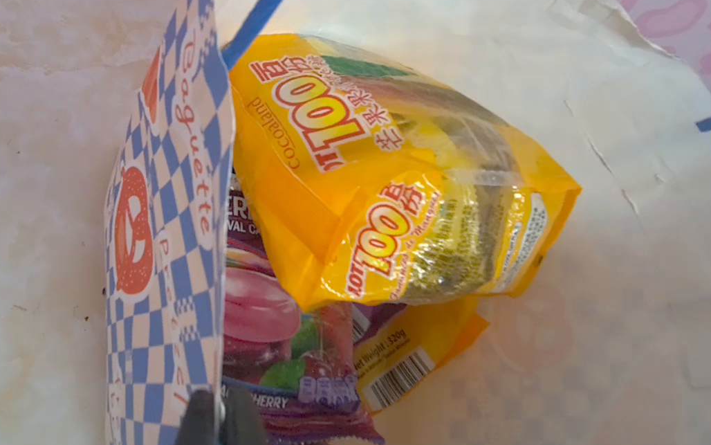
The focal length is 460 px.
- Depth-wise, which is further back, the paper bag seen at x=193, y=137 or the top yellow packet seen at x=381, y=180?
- The top yellow packet is deeper.
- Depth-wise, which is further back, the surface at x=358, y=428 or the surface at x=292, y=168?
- The surface at x=358, y=428 is deeper.
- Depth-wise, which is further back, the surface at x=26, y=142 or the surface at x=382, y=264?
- The surface at x=26, y=142 is deeper.
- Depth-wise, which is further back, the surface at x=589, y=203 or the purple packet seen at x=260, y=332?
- The surface at x=589, y=203 is deeper.
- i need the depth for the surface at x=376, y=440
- About 10.2 inches.
